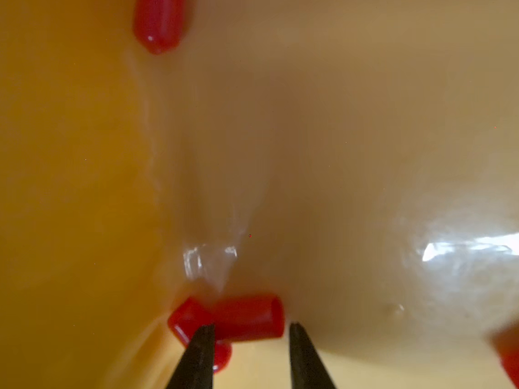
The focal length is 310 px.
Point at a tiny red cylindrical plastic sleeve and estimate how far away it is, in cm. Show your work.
Position in the image: (250, 319)
Opposite edges: (215, 322), (284, 315)
Span in pixels = √((284 − 215)² + (322 − 315)²) = 69 px
Actual span ≈ 2.2 cm
Depth = focal length × actual span / span in pixels = 310 × 2.2 / 69 = 9.9 cm
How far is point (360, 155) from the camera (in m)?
0.079
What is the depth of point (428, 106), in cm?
7.0
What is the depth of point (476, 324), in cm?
8.2
